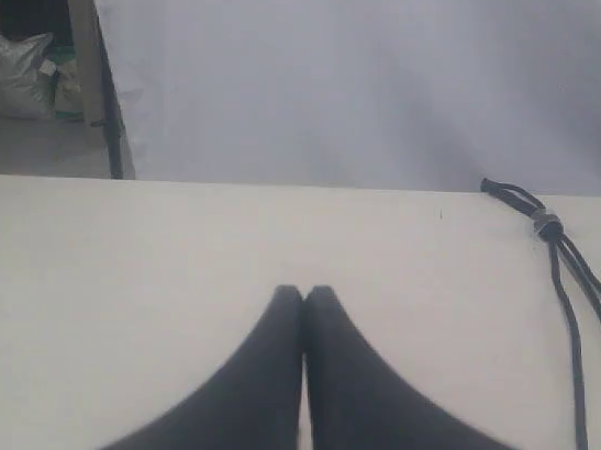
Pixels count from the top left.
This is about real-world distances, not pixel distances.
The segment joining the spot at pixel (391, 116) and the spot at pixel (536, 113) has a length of 11 in.
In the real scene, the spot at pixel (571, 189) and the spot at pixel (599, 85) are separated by 8 in, point to point.
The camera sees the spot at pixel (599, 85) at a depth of 39 in.
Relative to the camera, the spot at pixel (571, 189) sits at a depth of 42 in.
